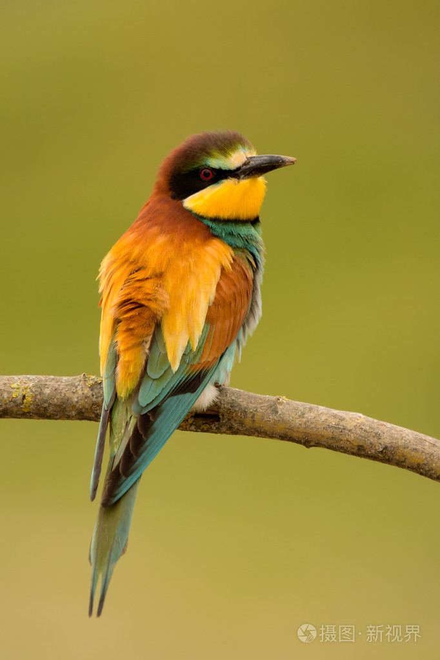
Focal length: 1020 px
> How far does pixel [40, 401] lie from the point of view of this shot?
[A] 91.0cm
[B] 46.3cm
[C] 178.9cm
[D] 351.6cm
[B] 46.3cm
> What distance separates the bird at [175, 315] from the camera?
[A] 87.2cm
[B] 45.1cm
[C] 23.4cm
[B] 45.1cm
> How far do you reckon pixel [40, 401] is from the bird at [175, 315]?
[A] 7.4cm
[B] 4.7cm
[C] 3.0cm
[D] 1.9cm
[A] 7.4cm
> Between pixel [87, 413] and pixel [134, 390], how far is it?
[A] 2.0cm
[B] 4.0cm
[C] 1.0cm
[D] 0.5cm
[B] 4.0cm
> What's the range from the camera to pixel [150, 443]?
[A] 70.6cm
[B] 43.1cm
[B] 43.1cm
